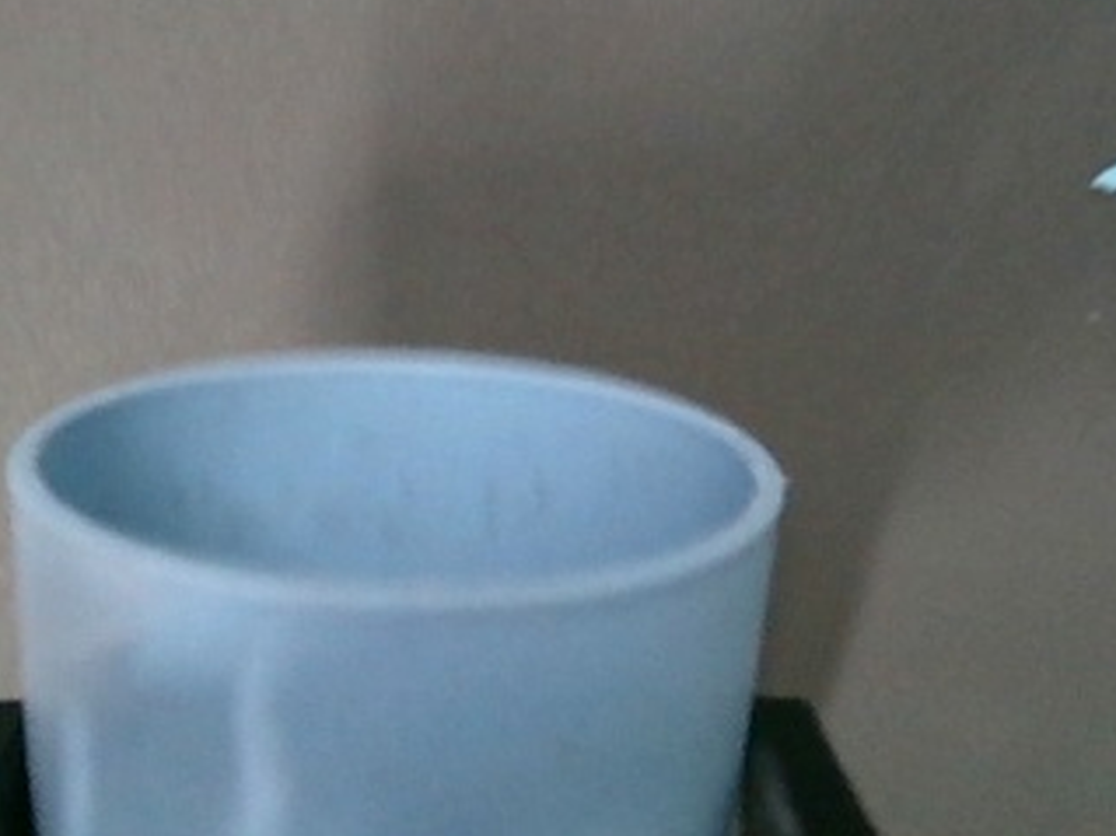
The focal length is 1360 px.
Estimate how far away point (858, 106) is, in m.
0.197
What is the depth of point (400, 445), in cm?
18.4
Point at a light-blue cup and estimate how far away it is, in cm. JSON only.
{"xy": [393, 627], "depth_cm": 10.6}
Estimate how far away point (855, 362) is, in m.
0.205
